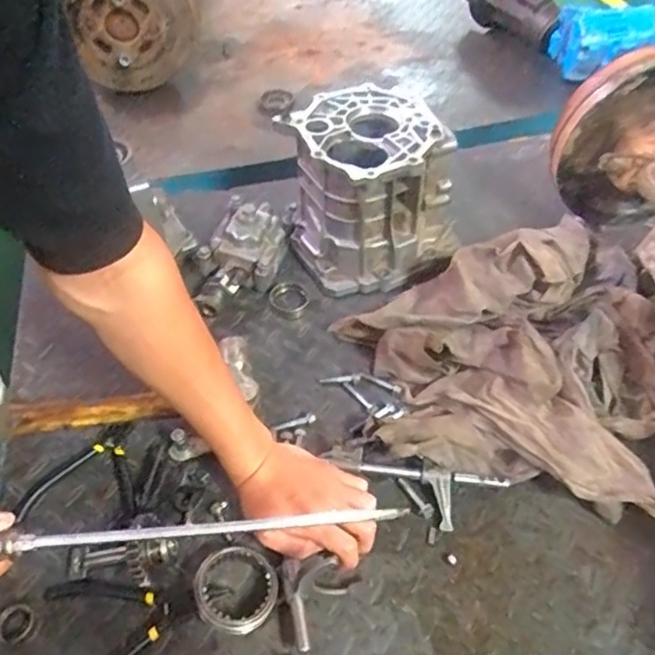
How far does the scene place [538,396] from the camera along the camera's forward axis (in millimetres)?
608

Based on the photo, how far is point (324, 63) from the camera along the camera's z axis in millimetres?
1224

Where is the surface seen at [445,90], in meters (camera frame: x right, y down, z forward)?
(0.227, -0.454, 1.153)

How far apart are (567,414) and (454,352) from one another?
0.133 metres

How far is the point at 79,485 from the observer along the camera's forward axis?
0.615m

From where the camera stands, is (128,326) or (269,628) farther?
(269,628)

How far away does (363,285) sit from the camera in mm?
783

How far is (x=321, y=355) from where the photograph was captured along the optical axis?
73.0cm

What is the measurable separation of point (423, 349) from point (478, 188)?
0.414 metres

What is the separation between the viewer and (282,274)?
833 mm

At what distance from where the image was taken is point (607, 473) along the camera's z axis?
578 millimetres

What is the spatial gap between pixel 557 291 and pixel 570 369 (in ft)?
0.317

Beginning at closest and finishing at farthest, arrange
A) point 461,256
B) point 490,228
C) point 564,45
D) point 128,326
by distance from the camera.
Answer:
point 128,326, point 461,256, point 490,228, point 564,45

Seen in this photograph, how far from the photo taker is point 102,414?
627 millimetres

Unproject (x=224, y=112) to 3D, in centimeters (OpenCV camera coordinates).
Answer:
(-18.5, -38.9, 108.7)

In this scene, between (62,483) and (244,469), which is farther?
(62,483)

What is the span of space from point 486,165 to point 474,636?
0.700m

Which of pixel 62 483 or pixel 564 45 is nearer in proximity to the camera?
pixel 62 483

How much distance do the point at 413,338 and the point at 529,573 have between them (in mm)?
252

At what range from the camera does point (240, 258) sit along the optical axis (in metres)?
0.781

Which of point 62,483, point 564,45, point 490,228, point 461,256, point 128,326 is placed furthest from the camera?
point 564,45

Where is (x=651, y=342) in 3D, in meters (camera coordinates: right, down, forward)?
(0.353, 0.017, 0.654)

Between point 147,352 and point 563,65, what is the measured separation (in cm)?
101.2
